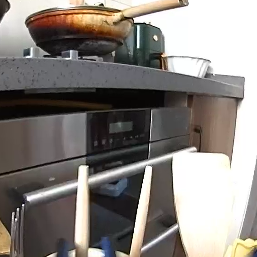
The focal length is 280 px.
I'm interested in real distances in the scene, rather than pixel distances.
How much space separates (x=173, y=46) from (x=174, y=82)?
2.309 feet

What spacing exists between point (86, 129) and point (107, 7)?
400 millimetres

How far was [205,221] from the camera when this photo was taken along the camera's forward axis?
0.628 ft

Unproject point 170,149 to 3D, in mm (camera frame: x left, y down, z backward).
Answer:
(-106, 51, -701)

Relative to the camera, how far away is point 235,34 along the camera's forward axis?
1060 mm

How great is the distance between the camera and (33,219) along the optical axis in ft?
1.31

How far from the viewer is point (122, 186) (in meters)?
0.57

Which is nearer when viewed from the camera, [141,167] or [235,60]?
[141,167]

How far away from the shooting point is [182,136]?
2.445 feet

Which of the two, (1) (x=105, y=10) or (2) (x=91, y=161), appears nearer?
(2) (x=91, y=161)

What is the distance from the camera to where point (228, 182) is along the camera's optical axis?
202 mm

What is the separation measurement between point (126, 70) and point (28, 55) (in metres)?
0.19

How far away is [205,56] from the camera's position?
1.16 meters

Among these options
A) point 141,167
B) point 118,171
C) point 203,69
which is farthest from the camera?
point 203,69

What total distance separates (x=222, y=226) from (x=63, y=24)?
2.099ft

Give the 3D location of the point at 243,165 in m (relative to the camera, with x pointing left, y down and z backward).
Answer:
(-0.492, 0.137, -1.099)

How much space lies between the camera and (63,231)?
45.2cm

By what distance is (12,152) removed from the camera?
0.36 meters

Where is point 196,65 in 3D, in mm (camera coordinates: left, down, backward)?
(-267, -248, -1039)

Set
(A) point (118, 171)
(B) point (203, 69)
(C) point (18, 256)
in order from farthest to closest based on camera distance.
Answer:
(B) point (203, 69), (A) point (118, 171), (C) point (18, 256)

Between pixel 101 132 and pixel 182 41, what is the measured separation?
888 millimetres

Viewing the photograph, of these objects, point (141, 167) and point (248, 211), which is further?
point (248, 211)

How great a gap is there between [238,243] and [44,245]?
1.142 feet
